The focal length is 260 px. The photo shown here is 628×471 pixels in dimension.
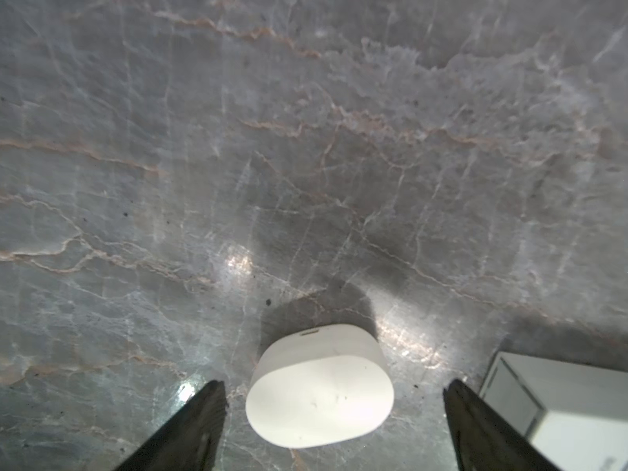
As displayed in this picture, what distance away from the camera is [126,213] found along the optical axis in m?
0.112

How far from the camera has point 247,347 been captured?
0.416 feet

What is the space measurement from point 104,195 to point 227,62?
68mm

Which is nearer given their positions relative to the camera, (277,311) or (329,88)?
(329,88)

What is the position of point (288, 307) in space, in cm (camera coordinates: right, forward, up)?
(-1.1, 12.0, -3.0)

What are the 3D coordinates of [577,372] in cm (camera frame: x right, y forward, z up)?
(12.4, 11.4, -6.0)

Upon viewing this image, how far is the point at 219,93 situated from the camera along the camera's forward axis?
0.319 ft

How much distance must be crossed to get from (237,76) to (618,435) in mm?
191

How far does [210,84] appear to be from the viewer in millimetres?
97

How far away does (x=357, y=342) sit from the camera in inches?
4.17

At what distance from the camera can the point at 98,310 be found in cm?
12.5

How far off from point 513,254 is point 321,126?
0.311 ft

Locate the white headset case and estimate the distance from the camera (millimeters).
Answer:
[319, 402], 103 millimeters

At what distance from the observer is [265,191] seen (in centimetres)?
10.6

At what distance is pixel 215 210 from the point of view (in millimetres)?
109

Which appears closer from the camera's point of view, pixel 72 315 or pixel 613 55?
pixel 613 55

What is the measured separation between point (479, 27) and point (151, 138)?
12.1 centimetres
